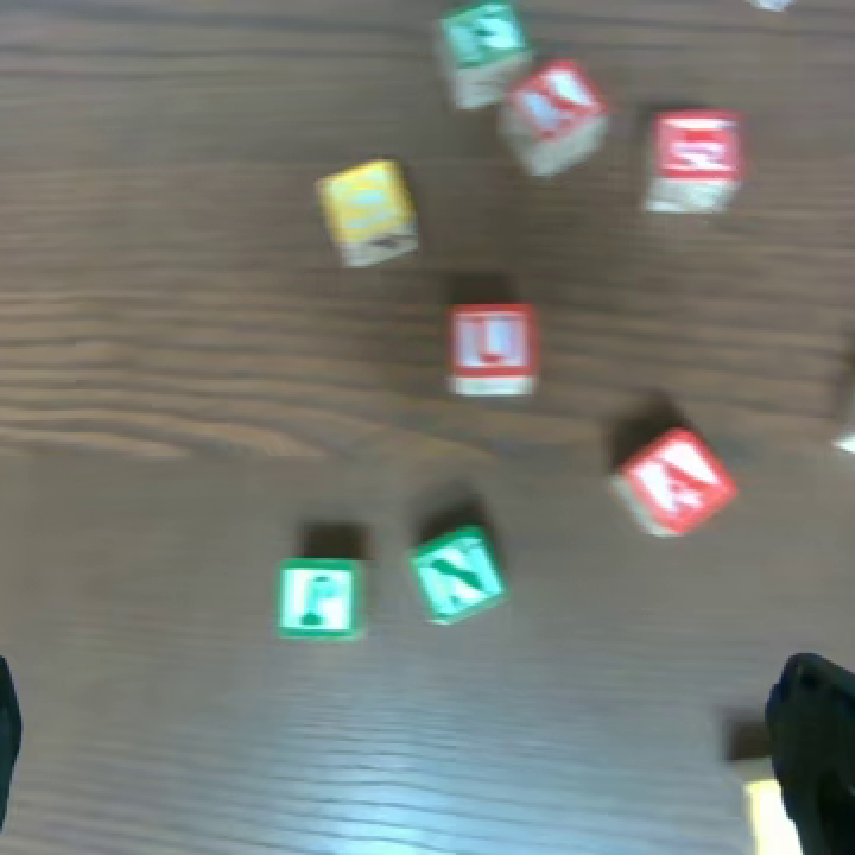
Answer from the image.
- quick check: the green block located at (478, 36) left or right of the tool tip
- From what I can see, right.
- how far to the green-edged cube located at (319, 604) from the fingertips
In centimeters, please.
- Close to 20.4 cm.
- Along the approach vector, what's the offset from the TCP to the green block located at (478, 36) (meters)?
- Around 0.303 m forward.
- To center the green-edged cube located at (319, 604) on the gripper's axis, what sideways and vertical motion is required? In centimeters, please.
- It's 2.5 cm left and 11.8 cm down.
